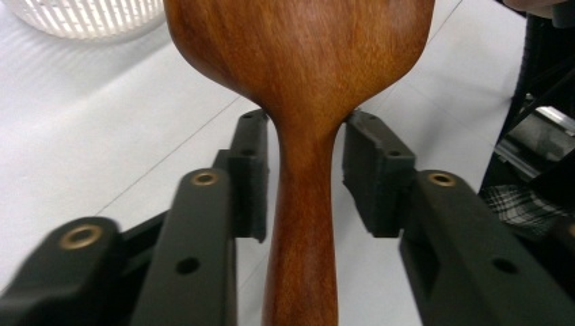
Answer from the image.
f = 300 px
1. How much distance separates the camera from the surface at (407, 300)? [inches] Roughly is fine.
8 in
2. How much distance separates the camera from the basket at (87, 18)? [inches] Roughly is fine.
8 in
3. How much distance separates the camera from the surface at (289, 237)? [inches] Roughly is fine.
4 in
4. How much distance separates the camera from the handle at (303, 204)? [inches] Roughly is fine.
4 in
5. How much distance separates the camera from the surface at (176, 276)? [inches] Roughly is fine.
2 in
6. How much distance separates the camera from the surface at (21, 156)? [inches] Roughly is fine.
7 in
